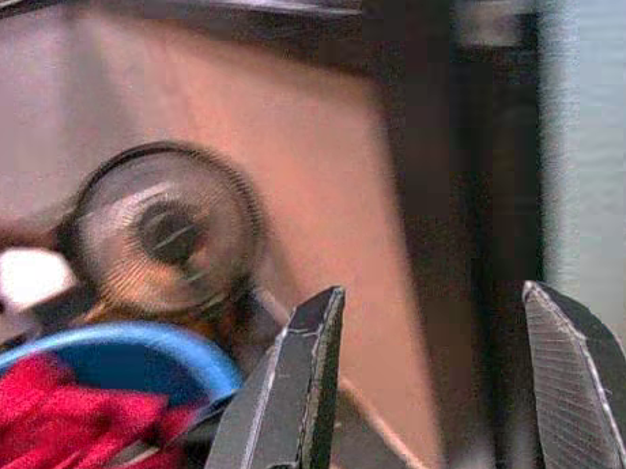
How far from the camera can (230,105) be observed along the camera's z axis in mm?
914

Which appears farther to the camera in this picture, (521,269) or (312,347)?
(521,269)

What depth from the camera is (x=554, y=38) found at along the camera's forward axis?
0.251 metres

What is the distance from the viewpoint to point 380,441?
3.390 feet

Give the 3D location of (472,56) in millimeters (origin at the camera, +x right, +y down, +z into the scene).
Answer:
(86, -96, 289)

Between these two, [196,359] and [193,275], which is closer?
[196,359]

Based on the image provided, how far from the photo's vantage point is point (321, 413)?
7.9cm

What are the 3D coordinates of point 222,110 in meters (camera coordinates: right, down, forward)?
(-0.150, -0.210, 0.957)

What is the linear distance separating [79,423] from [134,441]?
46 mm

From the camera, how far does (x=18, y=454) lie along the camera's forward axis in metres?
0.400

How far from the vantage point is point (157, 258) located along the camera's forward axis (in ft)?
3.142

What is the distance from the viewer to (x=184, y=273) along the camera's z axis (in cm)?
97.0

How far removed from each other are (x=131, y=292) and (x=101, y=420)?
1.839 ft

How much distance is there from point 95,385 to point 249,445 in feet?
1.416

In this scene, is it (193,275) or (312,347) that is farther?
(193,275)

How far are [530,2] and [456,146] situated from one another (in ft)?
0.347

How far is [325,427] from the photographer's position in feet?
0.274

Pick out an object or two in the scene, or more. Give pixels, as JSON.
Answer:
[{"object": "blue basket", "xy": [131, 352]}]
